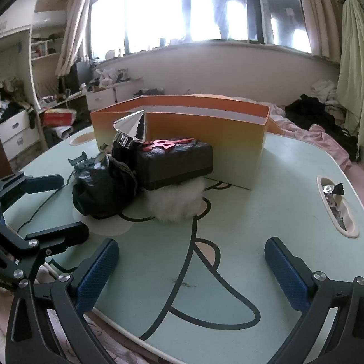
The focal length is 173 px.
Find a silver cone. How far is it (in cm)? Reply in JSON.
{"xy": [133, 126], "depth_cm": 12.1}
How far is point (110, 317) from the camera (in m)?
0.07
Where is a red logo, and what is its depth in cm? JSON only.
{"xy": [166, 144], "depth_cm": 12.9}
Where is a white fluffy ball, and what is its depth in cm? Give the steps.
Position in the image: (176, 201)
Endpoints: (147, 208), (202, 196)
Size in the image = √((202 - 147)² + (208 - 196)²) = 56 px
True size ≈ 4.3 cm
Depth = focal length × true size / size in the image = 173 × 4.3 / 56 = 13.3 cm
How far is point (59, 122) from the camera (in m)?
1.24
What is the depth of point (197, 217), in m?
0.14
